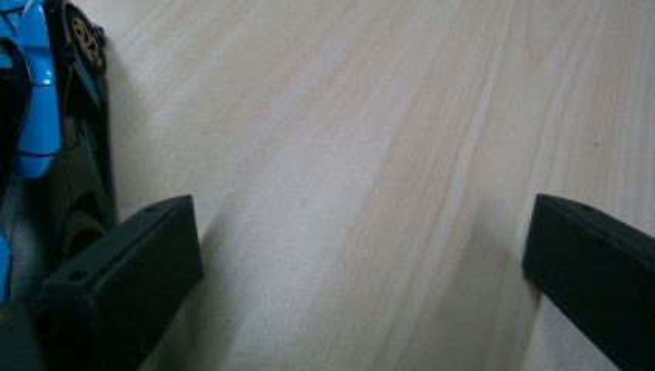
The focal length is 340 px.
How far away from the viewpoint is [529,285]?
9.5cm

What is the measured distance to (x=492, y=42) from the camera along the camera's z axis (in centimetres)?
13.9

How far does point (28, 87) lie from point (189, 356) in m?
0.079

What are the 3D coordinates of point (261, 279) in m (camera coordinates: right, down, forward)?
(-0.018, 0.027, 0.095)

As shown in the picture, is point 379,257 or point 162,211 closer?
point 162,211

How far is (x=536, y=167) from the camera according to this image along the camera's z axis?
11.2 cm

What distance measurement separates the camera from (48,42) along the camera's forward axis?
0.087 meters

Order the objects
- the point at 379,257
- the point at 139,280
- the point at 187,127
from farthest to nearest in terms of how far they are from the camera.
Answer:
1. the point at 187,127
2. the point at 379,257
3. the point at 139,280

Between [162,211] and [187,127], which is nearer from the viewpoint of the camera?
[162,211]

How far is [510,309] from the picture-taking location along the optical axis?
0.091 metres

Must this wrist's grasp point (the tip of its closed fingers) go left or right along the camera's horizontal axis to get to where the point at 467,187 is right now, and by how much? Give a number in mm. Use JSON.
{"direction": "right", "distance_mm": 35}

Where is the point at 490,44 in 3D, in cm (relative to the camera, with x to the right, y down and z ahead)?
(6.9, -5.9, 13.9)

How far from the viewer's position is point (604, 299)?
0.065 meters

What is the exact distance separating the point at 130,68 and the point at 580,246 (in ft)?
0.513

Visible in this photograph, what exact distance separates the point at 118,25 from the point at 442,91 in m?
0.139

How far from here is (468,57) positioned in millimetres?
135

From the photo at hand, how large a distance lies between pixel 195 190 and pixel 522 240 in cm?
10.3

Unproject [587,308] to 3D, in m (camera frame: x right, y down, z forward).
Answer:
(0.055, 0.026, 0.069)

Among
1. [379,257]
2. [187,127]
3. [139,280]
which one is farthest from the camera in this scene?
[187,127]

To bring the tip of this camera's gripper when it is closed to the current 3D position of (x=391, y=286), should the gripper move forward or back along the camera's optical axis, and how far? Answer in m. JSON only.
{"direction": "back", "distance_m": 0.019}

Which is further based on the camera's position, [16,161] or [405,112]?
[405,112]

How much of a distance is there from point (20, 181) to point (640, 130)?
187mm

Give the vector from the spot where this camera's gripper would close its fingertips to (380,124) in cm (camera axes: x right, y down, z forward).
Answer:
(0.9, -2.8, 0.7)

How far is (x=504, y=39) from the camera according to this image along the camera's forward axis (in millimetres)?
140

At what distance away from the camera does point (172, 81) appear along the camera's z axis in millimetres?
128

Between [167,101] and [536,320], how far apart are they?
0.456ft

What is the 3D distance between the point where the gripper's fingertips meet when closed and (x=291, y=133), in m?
0.034
